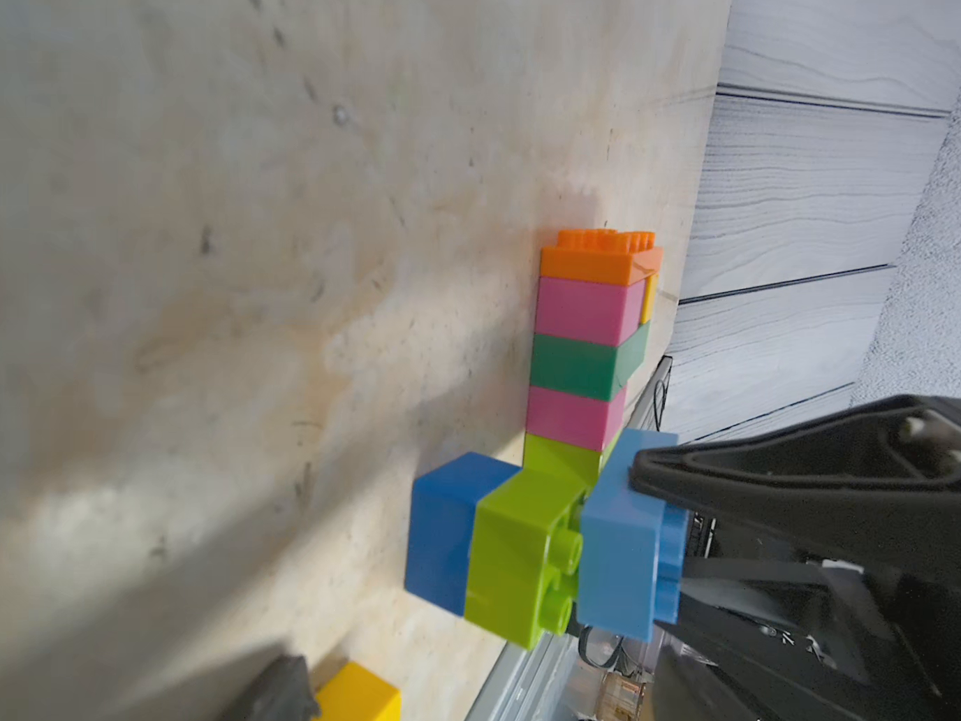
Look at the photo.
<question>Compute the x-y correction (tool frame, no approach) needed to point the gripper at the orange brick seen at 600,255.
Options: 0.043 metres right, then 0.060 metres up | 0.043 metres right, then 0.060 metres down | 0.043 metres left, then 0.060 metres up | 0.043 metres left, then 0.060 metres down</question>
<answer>0.043 metres right, then 0.060 metres up</answer>
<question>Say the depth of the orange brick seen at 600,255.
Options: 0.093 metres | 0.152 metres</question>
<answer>0.152 metres</answer>
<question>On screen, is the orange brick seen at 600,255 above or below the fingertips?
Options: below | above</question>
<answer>above</answer>
